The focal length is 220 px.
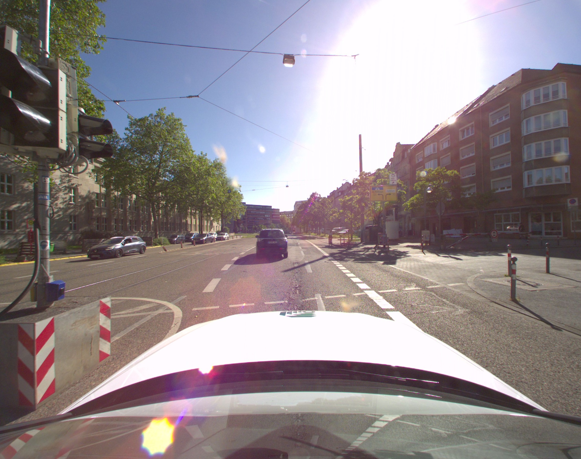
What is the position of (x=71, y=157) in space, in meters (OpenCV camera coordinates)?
(-2.35, -0.73, 2.29)

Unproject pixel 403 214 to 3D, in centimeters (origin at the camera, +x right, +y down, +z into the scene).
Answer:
(2321, -288, 4649)

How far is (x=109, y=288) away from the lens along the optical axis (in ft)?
20.6

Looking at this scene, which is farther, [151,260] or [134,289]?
[151,260]

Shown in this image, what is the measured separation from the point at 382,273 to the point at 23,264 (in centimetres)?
2066

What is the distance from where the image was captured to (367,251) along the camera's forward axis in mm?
15315

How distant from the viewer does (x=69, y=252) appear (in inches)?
789

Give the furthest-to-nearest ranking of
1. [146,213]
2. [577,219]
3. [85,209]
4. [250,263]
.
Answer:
[146,213] > [85,209] > [577,219] > [250,263]

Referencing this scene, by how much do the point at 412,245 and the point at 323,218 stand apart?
30.3 meters

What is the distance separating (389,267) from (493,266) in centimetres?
376

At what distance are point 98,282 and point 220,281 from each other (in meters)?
4.26

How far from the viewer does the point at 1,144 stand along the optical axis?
207 cm

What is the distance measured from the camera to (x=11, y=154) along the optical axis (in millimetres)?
2064

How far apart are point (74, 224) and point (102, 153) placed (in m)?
36.3

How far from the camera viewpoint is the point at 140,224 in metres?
40.4

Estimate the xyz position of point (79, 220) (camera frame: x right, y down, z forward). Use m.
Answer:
(-28.03, -1.00, 28.39)

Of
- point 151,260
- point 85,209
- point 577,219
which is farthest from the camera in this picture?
point 85,209

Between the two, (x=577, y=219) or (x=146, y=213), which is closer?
(x=577, y=219)

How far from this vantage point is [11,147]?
2.03 meters

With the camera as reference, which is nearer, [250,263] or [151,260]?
[250,263]

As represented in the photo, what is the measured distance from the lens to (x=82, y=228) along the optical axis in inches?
1133

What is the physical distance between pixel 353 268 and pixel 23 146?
8467 millimetres

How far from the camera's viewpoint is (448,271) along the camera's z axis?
7.47 meters
